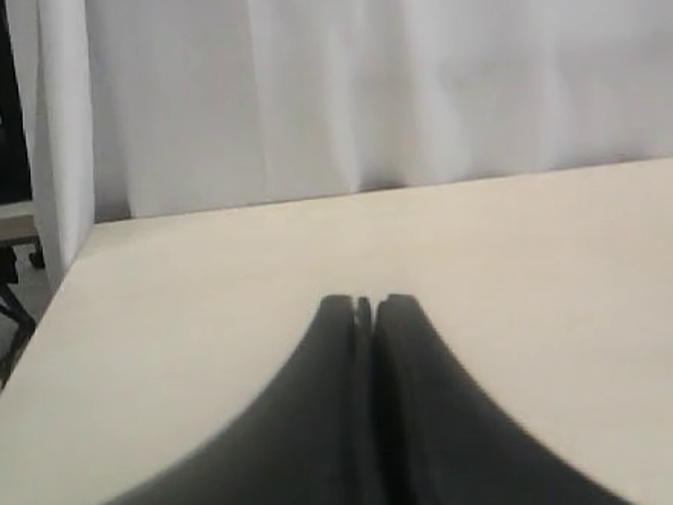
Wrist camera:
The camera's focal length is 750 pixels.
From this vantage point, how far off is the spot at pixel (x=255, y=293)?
56.3 cm
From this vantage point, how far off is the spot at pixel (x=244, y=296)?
56.2 cm
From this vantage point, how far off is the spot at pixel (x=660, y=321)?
47.9 cm
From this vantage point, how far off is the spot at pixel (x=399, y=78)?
64.4 cm
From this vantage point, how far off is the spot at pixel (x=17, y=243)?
76.4 cm
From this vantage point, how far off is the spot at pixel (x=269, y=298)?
55.6 cm
